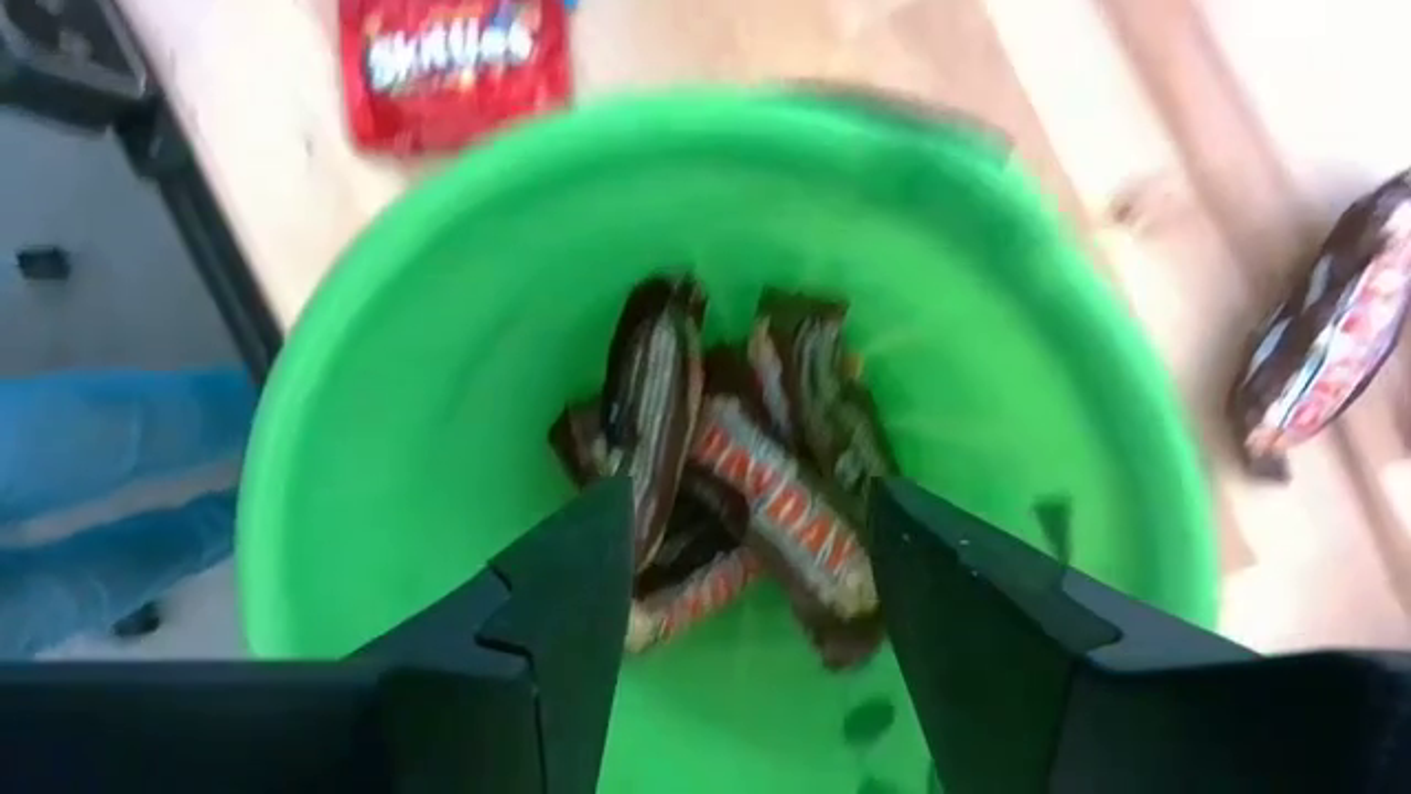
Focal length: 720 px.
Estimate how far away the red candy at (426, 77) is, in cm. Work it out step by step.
Real span ≈ 8.2 cm
Opposite edges: (345, 77), (569, 77)
Apparent span = 569 - 345 = 224 px
Distance = focal length · real span / apparent span = 720 · 8.2 / 224 = 26.4 cm
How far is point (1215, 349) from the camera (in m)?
0.230
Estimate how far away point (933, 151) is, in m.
0.105
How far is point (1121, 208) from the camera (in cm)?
23.0
